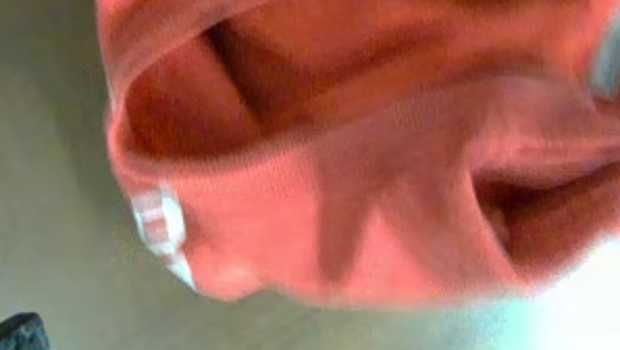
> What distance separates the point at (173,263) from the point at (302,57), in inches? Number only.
3.3
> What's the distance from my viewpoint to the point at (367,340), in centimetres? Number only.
30.9
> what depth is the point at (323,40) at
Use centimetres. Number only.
21.4
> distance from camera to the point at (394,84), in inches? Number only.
8.2
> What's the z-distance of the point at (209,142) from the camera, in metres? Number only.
0.214
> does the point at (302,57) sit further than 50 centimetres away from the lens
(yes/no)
No
